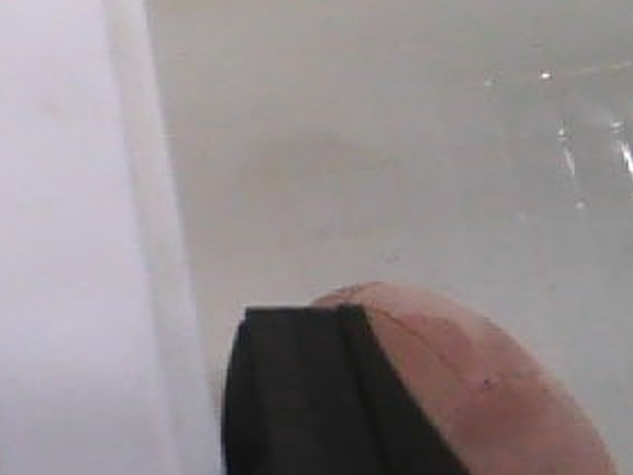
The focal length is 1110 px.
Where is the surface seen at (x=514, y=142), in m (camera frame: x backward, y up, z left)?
(-0.338, 0.028, -0.057)

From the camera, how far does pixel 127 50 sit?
0.311ft

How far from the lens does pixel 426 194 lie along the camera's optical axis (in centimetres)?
33.0

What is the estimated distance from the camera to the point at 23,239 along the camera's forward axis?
8.6cm

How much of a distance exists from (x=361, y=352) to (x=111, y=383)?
0.098 feet

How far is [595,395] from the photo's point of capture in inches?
13.06

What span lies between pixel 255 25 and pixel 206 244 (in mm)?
67

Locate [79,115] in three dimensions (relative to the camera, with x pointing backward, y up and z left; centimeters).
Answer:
(-9.0, 1.0, 1.9)

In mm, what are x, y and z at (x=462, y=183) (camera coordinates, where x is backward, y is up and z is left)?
(-333, 16, -42)

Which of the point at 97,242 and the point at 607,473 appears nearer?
the point at 97,242

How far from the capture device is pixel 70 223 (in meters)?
0.09

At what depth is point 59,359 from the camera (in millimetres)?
83

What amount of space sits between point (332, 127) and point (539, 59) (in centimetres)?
6.7

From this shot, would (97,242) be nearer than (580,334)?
Yes

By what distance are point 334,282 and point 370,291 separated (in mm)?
46

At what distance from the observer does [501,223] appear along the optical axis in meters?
0.33

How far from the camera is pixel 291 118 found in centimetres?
32.6

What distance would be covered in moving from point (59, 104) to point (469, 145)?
0.26 metres

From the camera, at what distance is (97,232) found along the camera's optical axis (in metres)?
0.09

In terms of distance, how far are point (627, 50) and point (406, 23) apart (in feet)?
0.22
